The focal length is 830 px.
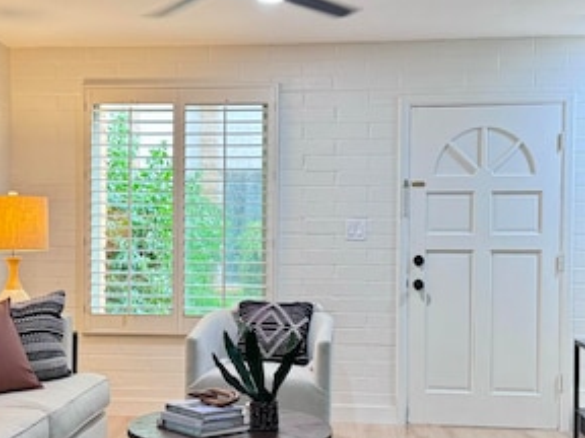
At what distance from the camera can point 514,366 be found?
5241mm

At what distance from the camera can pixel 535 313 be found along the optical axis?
524 centimetres

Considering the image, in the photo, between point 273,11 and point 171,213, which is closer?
point 273,11

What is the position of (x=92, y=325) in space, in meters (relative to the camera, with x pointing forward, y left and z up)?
(5.44, 1.34, -0.71)

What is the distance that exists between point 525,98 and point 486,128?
0.97ft

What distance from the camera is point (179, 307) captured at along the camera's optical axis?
5.38m

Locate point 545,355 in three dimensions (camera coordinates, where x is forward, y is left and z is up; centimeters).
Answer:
(523, -158, -86)

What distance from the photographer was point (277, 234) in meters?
5.38

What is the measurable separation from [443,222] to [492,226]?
299 mm

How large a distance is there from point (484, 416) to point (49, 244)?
10.1ft

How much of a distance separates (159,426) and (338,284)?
2.43 meters

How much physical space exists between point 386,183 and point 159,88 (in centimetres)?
162

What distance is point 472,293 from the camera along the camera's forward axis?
5.26 metres

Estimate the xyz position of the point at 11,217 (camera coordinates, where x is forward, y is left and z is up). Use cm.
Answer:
(458, 158, 0)

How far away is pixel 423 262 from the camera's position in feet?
17.4

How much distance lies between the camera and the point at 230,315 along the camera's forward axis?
493 centimetres

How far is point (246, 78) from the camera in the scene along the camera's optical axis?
542 cm

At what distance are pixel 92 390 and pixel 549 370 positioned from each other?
2913 millimetres

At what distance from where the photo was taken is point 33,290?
554cm
